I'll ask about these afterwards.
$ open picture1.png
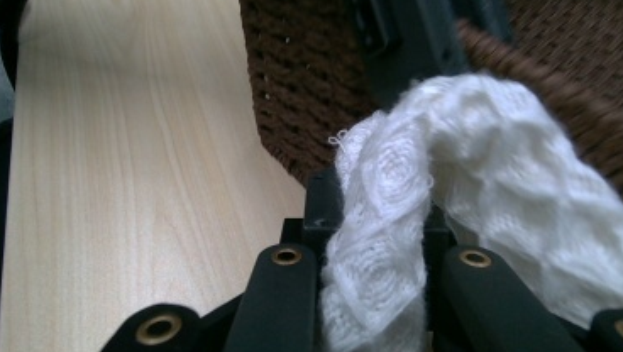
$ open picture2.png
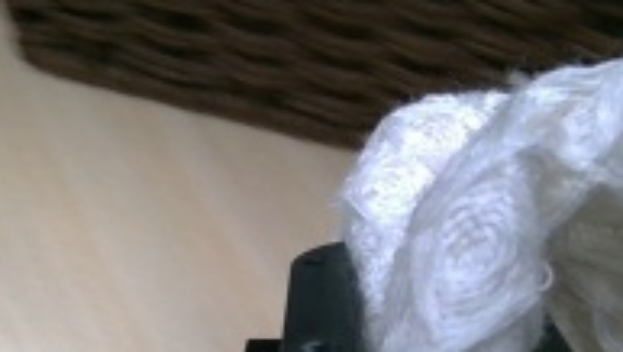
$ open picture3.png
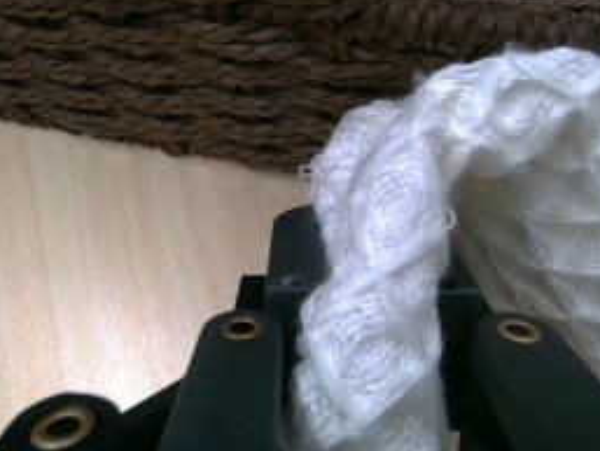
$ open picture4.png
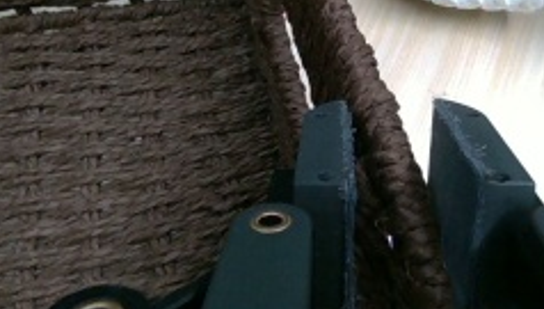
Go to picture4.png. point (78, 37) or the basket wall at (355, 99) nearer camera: basket wall at (355, 99)
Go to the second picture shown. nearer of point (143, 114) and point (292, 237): point (292, 237)
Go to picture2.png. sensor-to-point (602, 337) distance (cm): 10
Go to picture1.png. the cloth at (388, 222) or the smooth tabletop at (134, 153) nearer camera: cloth
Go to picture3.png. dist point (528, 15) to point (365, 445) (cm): 7
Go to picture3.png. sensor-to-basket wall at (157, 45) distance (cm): 12
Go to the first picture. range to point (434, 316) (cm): 8
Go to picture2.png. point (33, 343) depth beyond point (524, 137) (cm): 10
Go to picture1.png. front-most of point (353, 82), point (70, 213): point (353, 82)
